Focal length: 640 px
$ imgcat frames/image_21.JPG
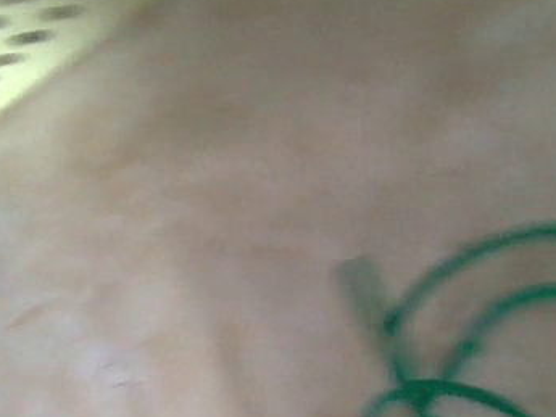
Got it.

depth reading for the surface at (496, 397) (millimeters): 140
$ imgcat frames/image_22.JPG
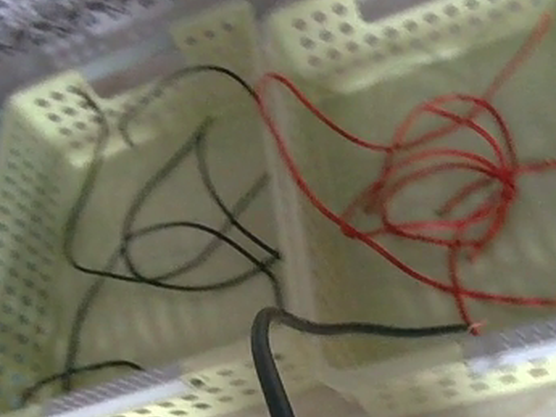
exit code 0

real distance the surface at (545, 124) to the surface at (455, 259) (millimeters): 115
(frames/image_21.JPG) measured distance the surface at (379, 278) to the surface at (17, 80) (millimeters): 142
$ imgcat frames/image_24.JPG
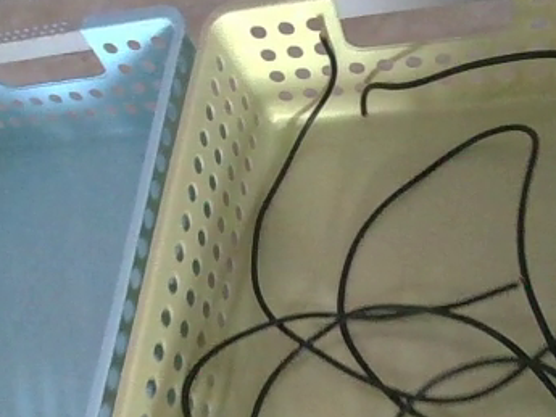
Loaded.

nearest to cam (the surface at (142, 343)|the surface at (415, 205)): surface at (142, 343)
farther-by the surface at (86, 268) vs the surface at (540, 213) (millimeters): 71
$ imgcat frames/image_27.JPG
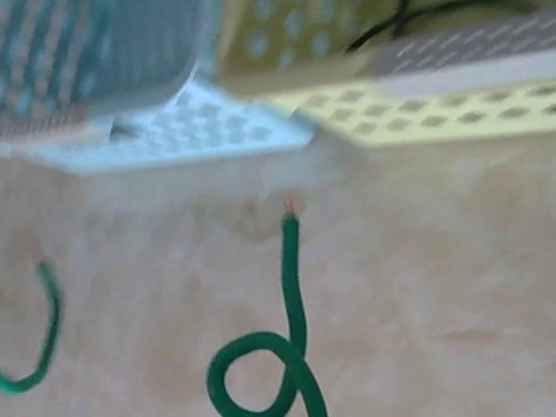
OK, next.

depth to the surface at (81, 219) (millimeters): 405
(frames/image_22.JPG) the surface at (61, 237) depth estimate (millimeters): 507
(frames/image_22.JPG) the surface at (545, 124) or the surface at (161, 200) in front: surface at (545, 124)
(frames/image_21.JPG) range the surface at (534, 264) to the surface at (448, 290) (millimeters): 20
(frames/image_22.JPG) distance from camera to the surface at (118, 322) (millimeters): 438
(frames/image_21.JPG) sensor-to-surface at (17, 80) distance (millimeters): 219
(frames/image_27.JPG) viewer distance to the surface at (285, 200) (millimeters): 297
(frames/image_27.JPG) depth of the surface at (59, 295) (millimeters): 385
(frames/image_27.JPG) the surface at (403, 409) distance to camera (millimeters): 229
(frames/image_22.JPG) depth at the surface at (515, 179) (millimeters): 394
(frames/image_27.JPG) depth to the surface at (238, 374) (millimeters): 286
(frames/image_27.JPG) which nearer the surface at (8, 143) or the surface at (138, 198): surface at (8, 143)
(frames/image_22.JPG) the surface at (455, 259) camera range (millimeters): 375
